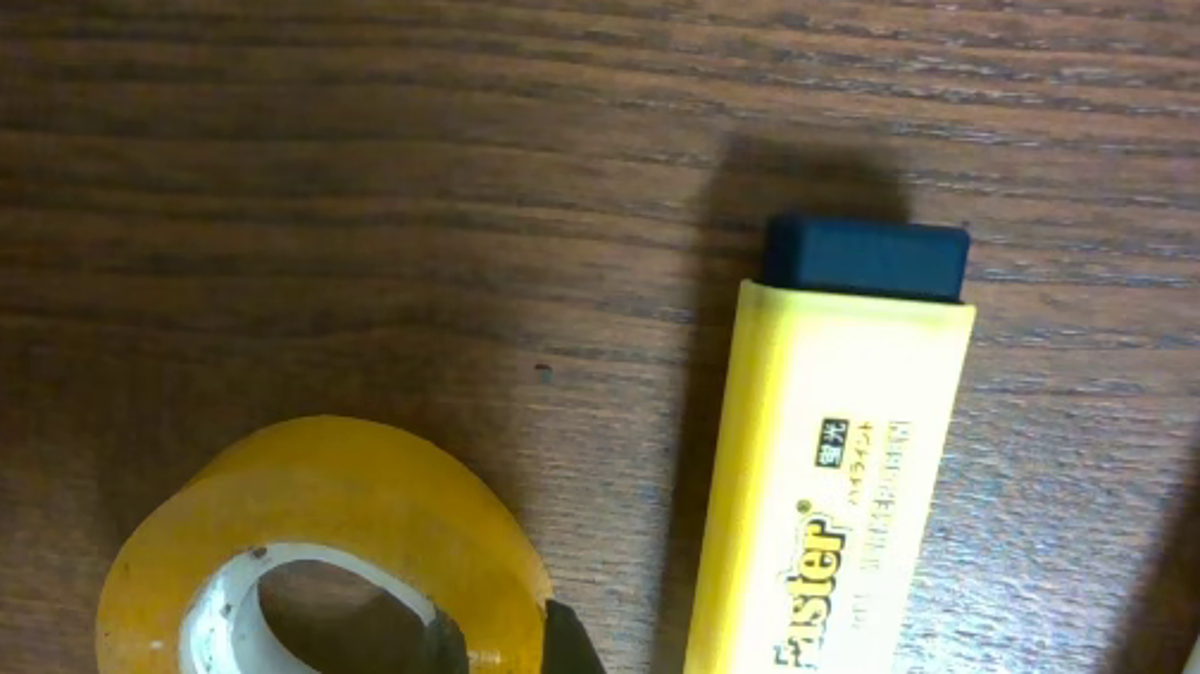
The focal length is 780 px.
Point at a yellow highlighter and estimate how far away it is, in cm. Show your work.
Location: (853, 322)
Edges: (711, 499), (923, 530)
Apparent size = sqrt((923 - 711)**2 + (530 - 499)**2) = 214 px
Physical size ~ 2.5 cm
Depth = focal length * physical size / apparent size = 780 * 2.5 / 214 = 9.1 cm
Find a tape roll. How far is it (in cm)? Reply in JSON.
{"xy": [334, 491], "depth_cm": 9.0}
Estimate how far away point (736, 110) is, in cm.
9.5
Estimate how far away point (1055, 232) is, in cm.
9.6
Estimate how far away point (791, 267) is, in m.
0.09
